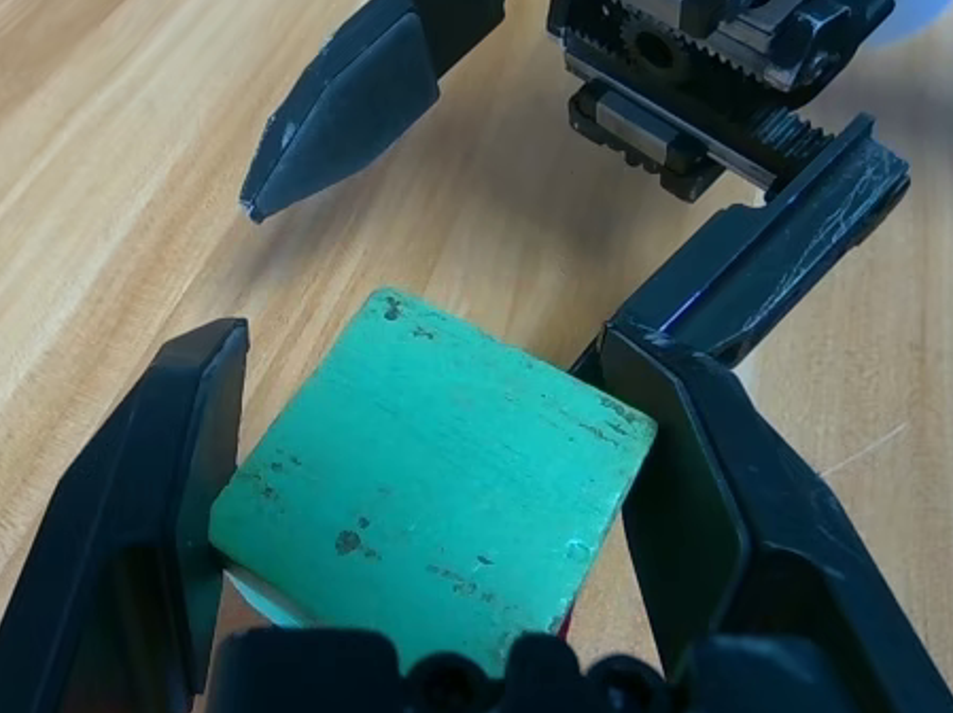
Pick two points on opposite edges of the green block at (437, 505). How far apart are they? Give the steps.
Real size ≈ 3.9 cm
Edges: (273, 422), (584, 580)
Size in the image = sqrt((584 - 273)^2 + (580 - 422)^2) = 349 px
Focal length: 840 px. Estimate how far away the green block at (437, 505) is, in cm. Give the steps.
Depth = focal length * real size / size in the image = 840 * 3.9 / 349 = 9.4 cm
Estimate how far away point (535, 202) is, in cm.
24.9
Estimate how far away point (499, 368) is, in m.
0.101
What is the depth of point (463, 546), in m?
0.090
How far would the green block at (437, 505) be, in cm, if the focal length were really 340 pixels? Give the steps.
Depth = focal length * real size / size in the image = 340 * 3.9 / 349 = 3.8 cm
